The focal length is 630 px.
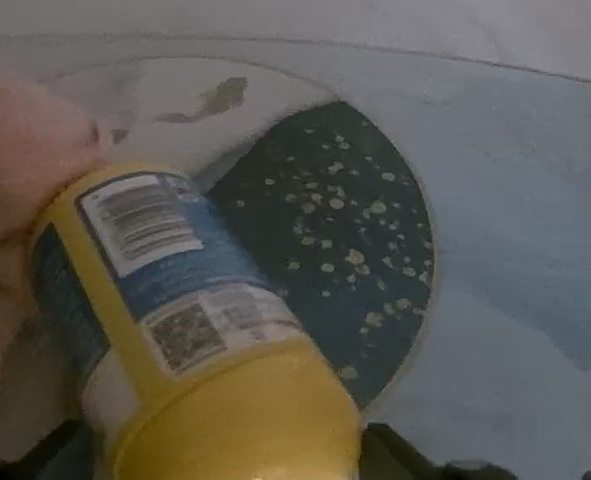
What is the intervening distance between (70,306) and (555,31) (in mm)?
353

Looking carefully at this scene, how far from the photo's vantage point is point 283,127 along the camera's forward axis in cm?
28.8

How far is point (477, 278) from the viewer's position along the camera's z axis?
233 mm

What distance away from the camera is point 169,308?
0.435 ft

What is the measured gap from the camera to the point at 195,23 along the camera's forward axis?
355 millimetres

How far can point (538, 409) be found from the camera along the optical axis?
0.645 feet

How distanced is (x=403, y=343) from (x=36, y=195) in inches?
4.98

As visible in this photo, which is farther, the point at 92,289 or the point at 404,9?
the point at 404,9

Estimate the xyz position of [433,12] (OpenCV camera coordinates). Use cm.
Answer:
(8.8, -14.2, 37.6)

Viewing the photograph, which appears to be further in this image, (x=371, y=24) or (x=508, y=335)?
(x=371, y=24)

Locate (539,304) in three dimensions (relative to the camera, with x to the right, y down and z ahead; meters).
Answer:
(0.092, 0.023, 0.226)

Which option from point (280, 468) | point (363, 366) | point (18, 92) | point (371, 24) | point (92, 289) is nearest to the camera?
point (280, 468)

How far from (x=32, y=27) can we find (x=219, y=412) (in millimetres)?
327

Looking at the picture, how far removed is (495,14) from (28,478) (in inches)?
15.09

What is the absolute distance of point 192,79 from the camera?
0.32 meters

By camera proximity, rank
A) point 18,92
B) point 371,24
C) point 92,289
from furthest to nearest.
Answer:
point 371,24
point 18,92
point 92,289

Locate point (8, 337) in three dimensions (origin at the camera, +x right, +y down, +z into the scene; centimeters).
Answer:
(-8.7, 2.9, 18.0)

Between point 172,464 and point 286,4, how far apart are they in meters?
0.32

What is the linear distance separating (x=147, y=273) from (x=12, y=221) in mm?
54

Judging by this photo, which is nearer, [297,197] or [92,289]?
[92,289]

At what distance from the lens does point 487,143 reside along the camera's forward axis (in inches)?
11.37

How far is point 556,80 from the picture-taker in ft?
1.09

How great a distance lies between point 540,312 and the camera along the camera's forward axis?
22.3cm
